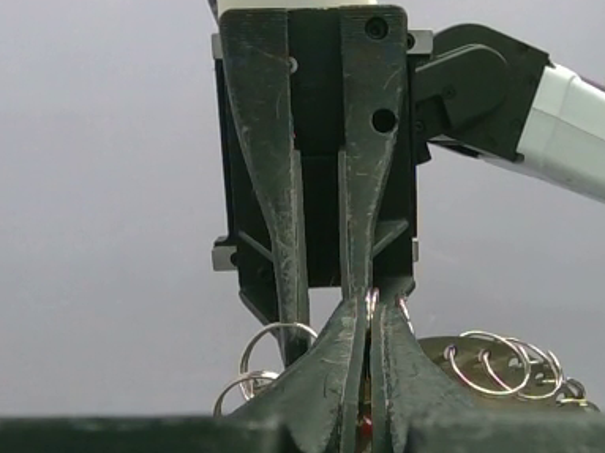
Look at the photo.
I want the one farther from the camera, the spot at (149, 169) or the spot at (602, 109). Tell me briefly.
=> The spot at (149, 169) is deeper.
What's the distance from my viewpoint to the spot at (161, 153), in cm? Tell me briefly.
=> It's roughly 72.8 cm from the lens.
The spot at (509, 68) — depth, in cm? Tell me briefly.
=> Close to 30.3 cm.
What depth would a depth sensor at the camera report for the spot at (501, 231), in cm? Tell me briefly.
=> Depth: 67.6 cm.
Estimate the distance between the camera and the spot at (465, 160). Use cm. Tell me briefly.
=> Depth: 67.4 cm.
Can you tell how far the spot at (247, 141) is from the camera, in cm? Tell me briefly.
=> Around 19.9 cm.
